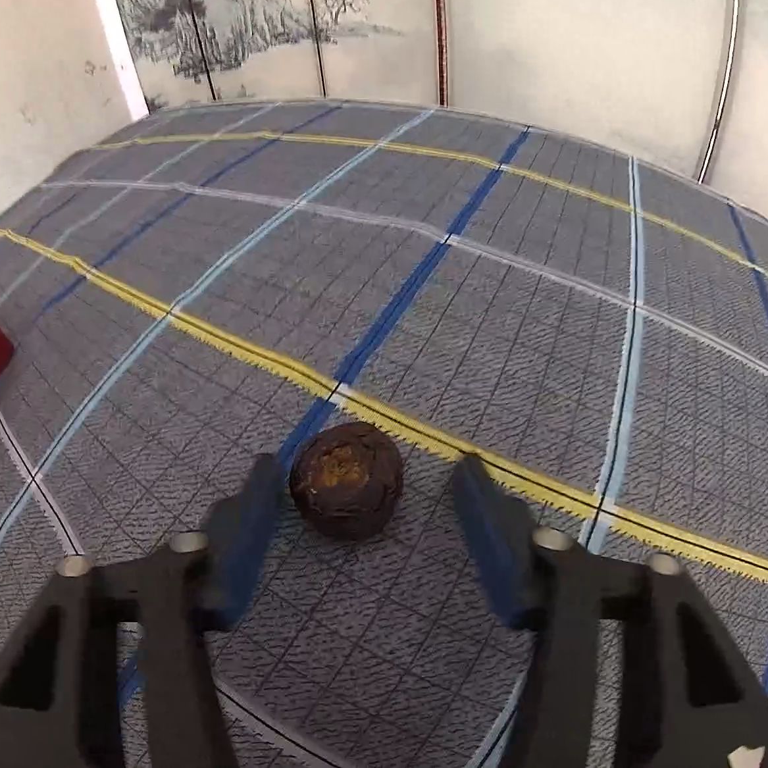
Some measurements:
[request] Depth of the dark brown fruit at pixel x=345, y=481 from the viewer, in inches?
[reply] 4.2
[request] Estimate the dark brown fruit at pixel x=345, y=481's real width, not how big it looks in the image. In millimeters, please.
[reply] 31
